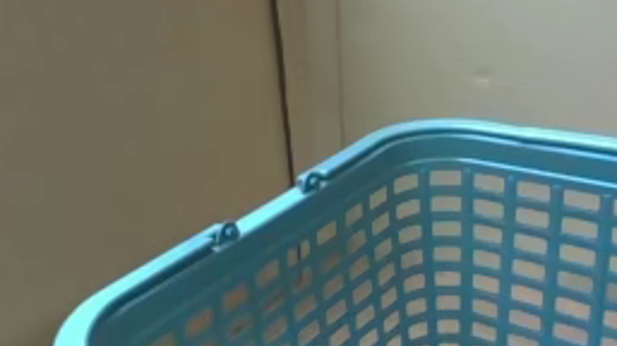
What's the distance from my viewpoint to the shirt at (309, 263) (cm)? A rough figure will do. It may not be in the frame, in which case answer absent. absent
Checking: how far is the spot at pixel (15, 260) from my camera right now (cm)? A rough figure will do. 65
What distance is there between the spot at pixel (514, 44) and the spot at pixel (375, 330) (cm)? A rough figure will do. 38
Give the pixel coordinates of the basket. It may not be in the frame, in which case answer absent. (430, 152)
